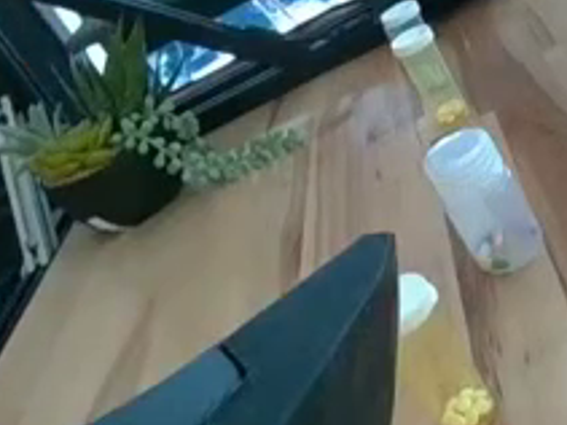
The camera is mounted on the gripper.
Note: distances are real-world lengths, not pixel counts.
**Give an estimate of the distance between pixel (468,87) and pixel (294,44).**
0.218 m

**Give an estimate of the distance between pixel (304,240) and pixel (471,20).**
0.256 m

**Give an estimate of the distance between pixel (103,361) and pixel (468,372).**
0.258 m

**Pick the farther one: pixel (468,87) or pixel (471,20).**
pixel (471,20)

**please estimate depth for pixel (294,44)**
0.742 m

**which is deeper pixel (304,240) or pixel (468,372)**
pixel (304,240)

